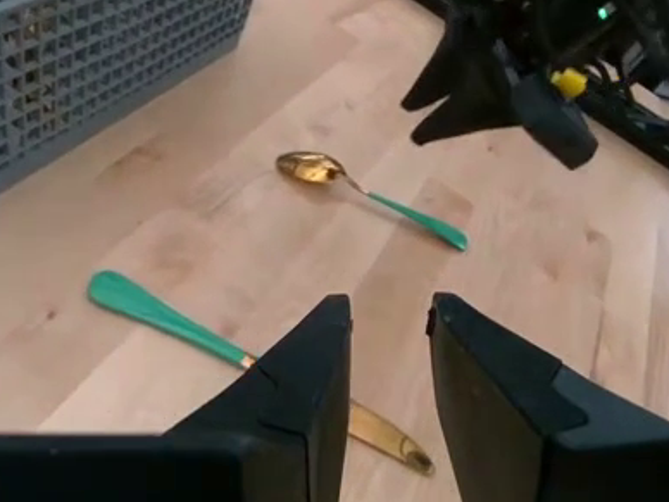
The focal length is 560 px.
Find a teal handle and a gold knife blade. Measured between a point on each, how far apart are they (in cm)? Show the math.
Teal handle: pixel (116, 292), depth: about 32.2 cm
Gold knife blade: pixel (371, 428), depth: about 32.8 cm
Offset across the image: about 16.8 cm
Depth offset = 32.8 - 32.2 = 0.6 cm
Straight-line distance = sqrt(offset across the image^2 + depth offset^2) = sqrt(16.8^2 + 0.6^2) = 16.8 cm
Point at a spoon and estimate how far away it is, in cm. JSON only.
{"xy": [314, 168], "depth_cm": 43.7}
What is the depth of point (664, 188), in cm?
63.9
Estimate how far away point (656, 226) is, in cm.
58.4
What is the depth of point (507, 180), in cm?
53.5
